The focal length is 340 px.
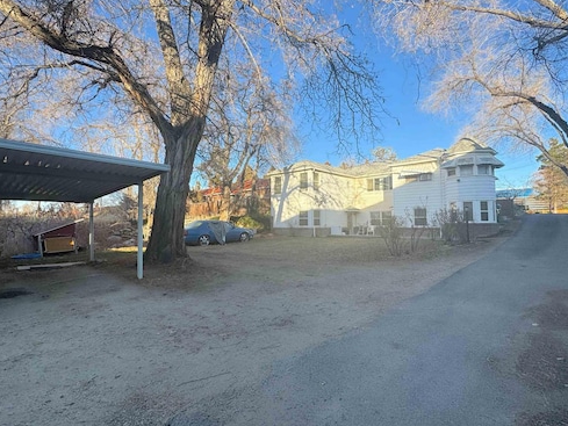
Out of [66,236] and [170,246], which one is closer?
[170,246]

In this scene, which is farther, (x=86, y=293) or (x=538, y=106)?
(x=538, y=106)

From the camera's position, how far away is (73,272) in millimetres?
9302

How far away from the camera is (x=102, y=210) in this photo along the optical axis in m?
25.6

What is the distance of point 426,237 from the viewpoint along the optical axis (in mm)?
18742

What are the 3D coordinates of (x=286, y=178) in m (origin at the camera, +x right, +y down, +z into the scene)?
(0.12, -2.75, 26.55)

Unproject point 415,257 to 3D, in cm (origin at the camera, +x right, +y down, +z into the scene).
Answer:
(435, 146, 1157)

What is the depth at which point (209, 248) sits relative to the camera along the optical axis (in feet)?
54.1

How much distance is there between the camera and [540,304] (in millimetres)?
5624

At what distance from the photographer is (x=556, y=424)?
8.19 ft

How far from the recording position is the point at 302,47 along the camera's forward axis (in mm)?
7520

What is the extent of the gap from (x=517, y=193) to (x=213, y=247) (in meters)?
33.3

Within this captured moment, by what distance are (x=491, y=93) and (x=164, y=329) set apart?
17148mm

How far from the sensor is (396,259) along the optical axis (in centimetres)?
1131

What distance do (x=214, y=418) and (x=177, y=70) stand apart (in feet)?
28.6

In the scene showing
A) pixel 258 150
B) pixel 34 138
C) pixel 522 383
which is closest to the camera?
pixel 522 383

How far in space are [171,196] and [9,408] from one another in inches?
260

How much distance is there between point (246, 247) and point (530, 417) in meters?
15.0

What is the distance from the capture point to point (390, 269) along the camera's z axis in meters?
9.35

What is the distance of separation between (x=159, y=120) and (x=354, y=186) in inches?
877

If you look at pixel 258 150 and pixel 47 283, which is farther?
pixel 258 150

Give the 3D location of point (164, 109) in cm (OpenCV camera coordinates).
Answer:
(-334, -288, 926)

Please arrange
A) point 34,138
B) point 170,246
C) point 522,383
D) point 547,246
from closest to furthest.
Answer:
point 522,383 → point 170,246 → point 547,246 → point 34,138
